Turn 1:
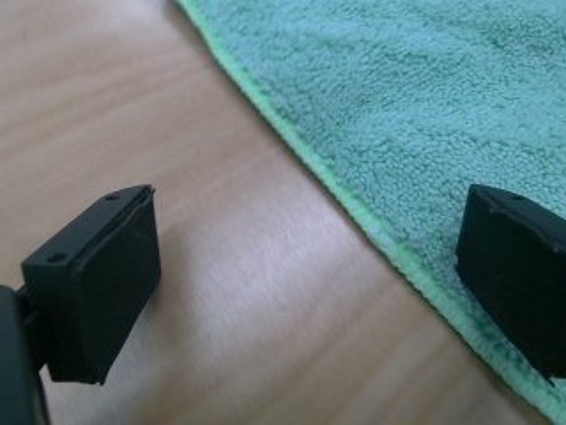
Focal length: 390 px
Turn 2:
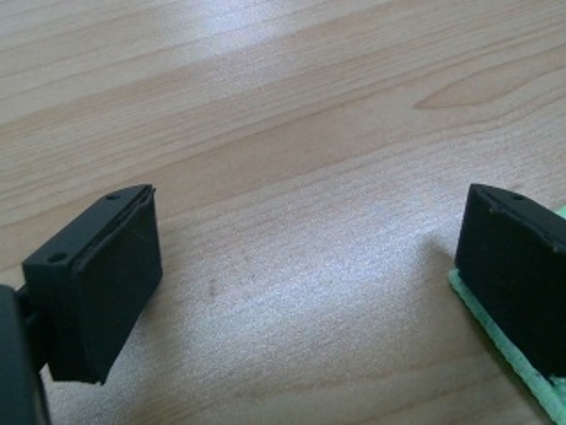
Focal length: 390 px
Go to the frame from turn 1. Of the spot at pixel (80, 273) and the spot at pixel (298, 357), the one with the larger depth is the spot at pixel (298, 357).
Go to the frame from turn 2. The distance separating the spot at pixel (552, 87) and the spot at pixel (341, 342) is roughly 4.4 in.
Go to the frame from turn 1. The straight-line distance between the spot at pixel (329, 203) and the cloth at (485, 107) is 2.1 in.
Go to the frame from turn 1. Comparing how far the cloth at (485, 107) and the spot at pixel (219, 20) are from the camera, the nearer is the cloth at (485, 107).
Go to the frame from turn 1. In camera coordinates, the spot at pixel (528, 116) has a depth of 4.3 in.
